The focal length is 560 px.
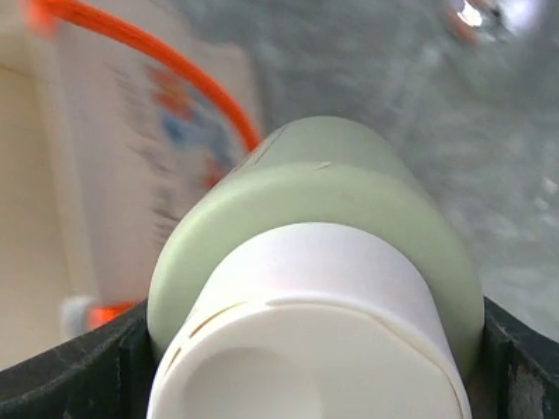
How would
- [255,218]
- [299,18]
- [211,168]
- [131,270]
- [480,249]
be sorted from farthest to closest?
[299,18]
[480,249]
[211,168]
[131,270]
[255,218]

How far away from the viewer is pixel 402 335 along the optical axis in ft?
0.272

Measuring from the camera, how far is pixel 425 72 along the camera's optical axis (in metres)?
0.461

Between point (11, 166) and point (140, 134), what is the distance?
16.3 centimetres

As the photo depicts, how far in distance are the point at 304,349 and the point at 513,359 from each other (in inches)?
1.71

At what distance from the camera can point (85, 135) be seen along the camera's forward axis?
29.1 centimetres

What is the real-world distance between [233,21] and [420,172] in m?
0.234

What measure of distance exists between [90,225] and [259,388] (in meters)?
0.210

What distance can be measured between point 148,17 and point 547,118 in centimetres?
30.7

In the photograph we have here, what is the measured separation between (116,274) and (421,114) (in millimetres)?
288

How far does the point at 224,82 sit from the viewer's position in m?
0.489

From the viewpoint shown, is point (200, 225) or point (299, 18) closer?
point (200, 225)

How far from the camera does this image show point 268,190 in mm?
112

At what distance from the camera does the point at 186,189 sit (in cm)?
33.8

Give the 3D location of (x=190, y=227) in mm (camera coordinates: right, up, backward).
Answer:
(-18, -4, -115)

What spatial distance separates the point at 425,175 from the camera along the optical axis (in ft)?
1.476

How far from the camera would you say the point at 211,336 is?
8.6 cm

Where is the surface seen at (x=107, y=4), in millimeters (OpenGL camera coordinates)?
(-104, 125, -358)

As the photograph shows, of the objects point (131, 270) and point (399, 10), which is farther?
point (399, 10)

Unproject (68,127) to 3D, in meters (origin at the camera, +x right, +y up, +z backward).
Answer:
(-0.102, 0.040, -0.285)

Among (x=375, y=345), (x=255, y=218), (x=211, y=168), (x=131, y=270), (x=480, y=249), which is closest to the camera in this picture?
(x=375, y=345)

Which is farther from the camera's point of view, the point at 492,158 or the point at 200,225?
the point at 492,158

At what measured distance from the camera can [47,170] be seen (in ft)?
1.505
